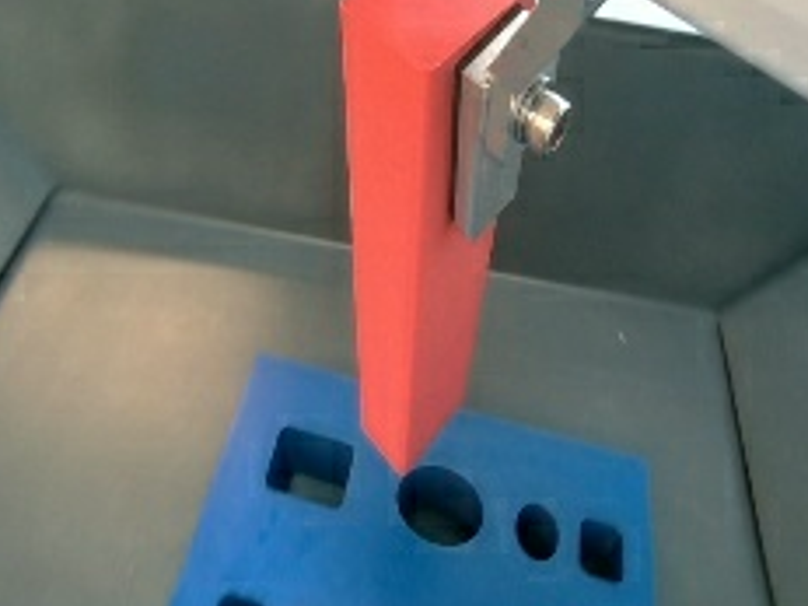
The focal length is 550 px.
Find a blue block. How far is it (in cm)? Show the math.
Position in the image: (533, 590)
Edges: (194, 539), (648, 539)
Span in pixels = 648 - 194 = 454 px
True span ≈ 23.0 cm
Distance from the camera = focal length × true span / span in pixels = 550 × 23.0 / 454 = 27.9 cm
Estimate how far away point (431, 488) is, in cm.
30.8
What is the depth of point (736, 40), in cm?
6.8
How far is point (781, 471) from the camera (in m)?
0.328
